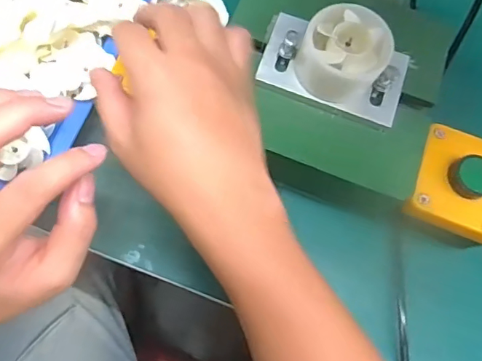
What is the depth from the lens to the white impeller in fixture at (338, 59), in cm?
32.7
